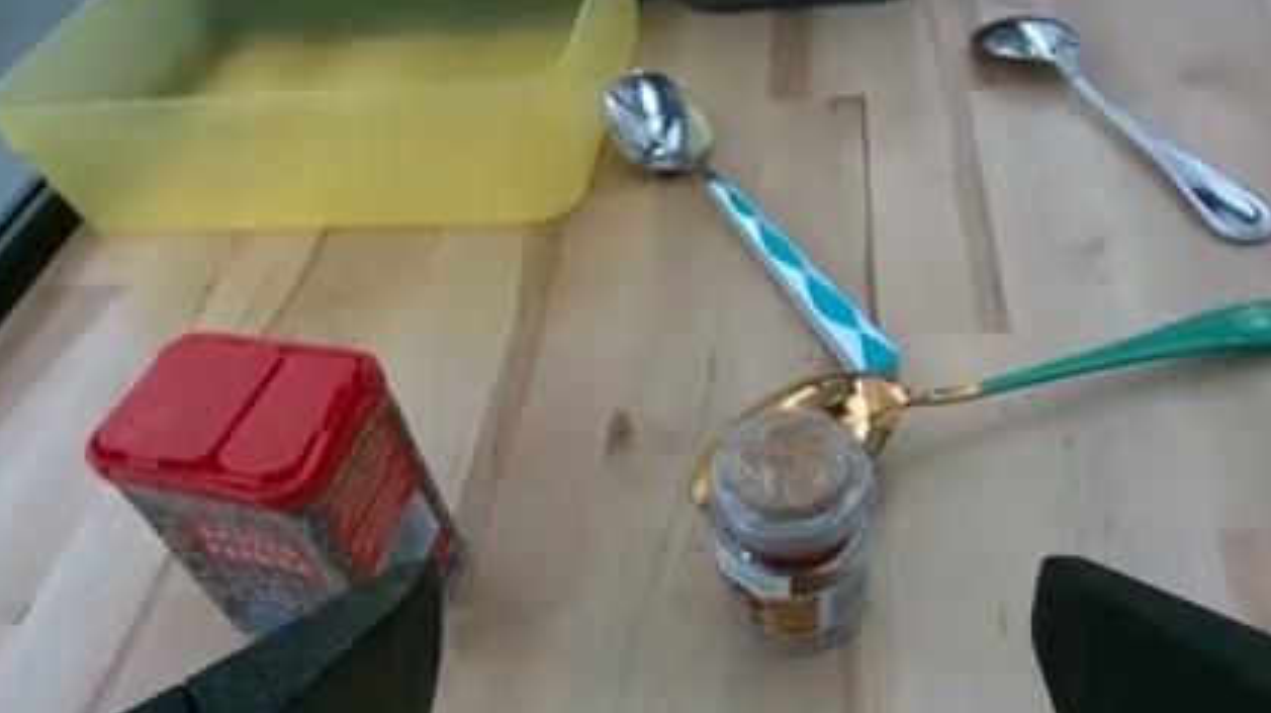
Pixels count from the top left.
Prompt: Which one is closer to the lens, the teal handle at x=1245, y=329 or the lid at x=229, y=429, in this image?
Response: The lid

Prompt: How wide does the hand have to open to take the small spice jar at x=796, y=489? No need to be exact.
Response: 36 mm

